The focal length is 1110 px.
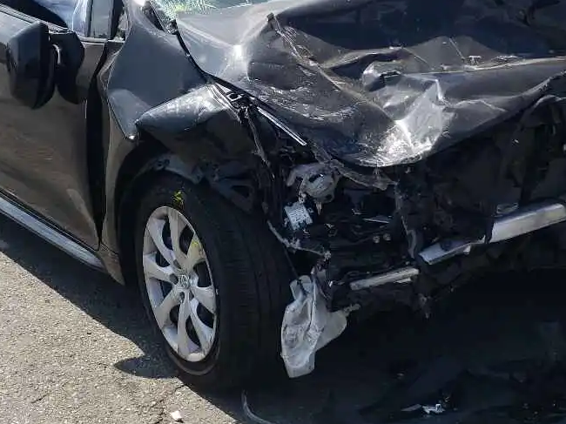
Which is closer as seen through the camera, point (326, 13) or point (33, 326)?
point (326, 13)

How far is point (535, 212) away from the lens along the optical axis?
142 inches

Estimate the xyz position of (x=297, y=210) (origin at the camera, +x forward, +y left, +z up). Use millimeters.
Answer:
(3545, -46, 7)

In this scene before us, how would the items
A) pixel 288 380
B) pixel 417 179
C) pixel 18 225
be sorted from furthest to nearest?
pixel 18 225, pixel 288 380, pixel 417 179

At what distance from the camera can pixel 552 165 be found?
12.0 feet

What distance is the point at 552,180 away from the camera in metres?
3.67

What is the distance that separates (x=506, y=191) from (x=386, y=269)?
0.48 metres

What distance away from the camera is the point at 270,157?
139 inches

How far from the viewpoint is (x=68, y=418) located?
394cm

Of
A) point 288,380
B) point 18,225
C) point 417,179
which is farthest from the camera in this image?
point 18,225

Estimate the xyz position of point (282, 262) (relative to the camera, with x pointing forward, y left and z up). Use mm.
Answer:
(3654, 1, -163)

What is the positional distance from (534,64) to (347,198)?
794 mm

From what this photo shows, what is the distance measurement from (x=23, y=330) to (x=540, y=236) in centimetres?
219

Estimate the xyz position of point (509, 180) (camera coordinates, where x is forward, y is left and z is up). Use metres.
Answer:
(3.59, -0.73, 0.10)

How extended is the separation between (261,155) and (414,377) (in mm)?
958

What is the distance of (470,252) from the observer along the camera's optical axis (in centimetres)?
348

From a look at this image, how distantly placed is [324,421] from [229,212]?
0.76m

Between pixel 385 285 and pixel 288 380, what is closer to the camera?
pixel 385 285

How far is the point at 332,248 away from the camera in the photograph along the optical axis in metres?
3.49

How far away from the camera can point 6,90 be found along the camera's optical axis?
188 inches

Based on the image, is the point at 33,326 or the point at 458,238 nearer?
the point at 458,238

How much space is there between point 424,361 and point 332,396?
1.16 ft

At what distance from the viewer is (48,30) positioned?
4.33 meters
